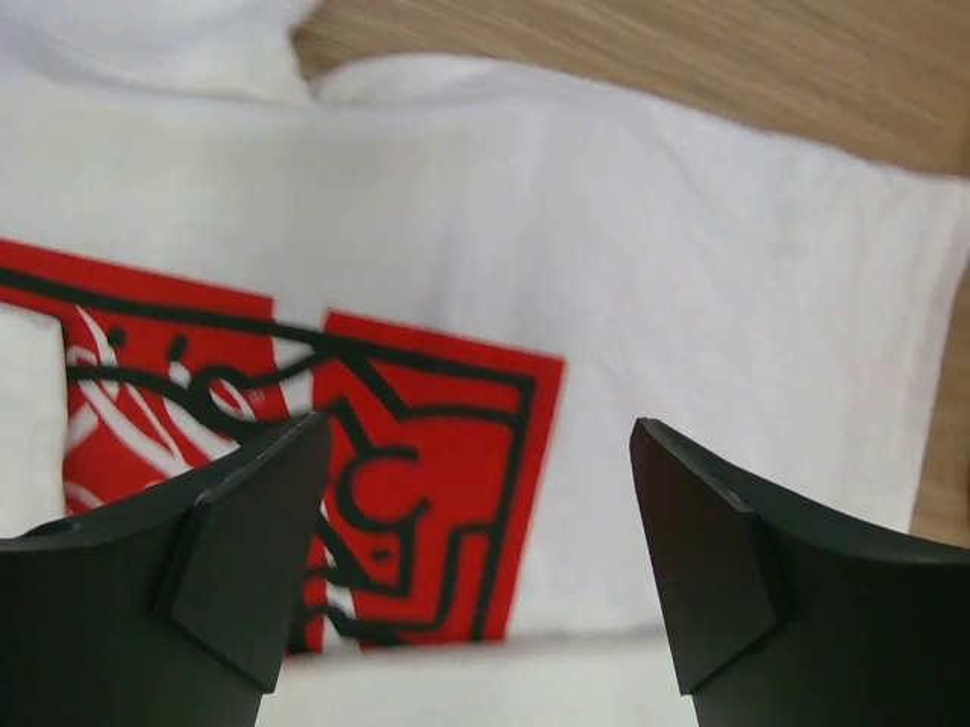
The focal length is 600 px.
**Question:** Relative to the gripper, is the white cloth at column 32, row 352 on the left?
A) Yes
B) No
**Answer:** A)

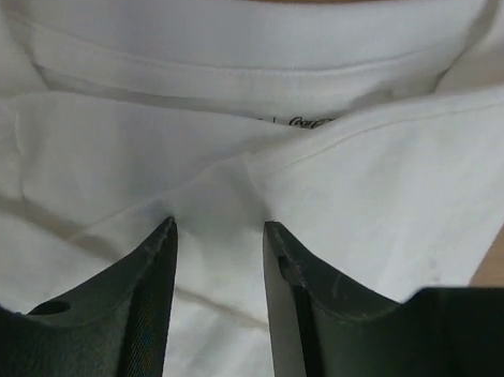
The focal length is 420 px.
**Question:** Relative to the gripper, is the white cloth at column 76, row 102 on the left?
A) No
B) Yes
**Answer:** B)

